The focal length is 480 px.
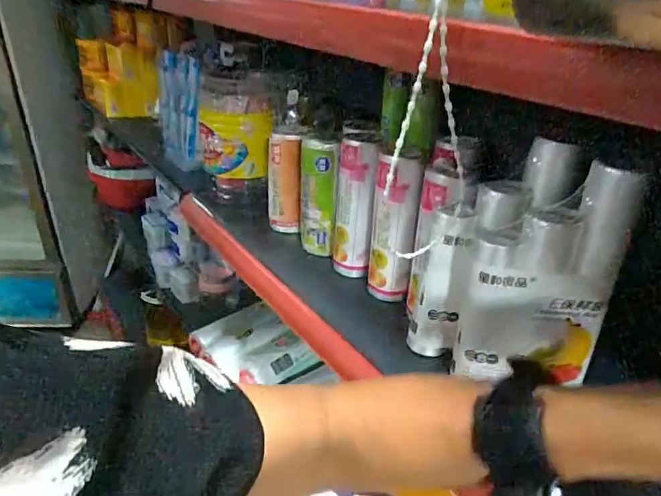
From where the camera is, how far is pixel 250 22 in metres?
0.571

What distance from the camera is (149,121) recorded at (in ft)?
4.867

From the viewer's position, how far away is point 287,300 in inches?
27.25

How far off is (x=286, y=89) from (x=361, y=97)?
6.39 inches

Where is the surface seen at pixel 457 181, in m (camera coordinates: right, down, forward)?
(0.140, -0.073, 0.518)

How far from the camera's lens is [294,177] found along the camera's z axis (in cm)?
79.2

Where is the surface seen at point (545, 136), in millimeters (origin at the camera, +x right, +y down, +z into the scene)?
(209, -108, 457)

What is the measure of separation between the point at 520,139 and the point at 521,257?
12.5cm

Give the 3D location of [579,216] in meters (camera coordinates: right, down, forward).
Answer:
(0.221, -0.028, 0.415)

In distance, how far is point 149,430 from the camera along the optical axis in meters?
0.218

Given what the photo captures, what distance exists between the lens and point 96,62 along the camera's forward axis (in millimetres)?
1598

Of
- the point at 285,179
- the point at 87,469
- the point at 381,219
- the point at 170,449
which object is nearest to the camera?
the point at 87,469

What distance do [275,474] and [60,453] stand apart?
14.8 centimetres

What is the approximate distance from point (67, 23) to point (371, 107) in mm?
1357

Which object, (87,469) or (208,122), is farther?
(208,122)

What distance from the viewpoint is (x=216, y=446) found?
0.767 feet

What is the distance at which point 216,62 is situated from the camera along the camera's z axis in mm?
1142

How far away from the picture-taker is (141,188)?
1652mm

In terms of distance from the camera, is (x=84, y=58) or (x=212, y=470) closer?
(x=212, y=470)

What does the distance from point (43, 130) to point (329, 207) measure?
1.502 m

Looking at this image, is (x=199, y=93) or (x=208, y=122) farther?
(x=199, y=93)

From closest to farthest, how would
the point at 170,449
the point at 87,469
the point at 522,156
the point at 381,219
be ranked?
the point at 87,469
the point at 170,449
the point at 522,156
the point at 381,219

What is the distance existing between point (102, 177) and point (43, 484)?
1.763 m
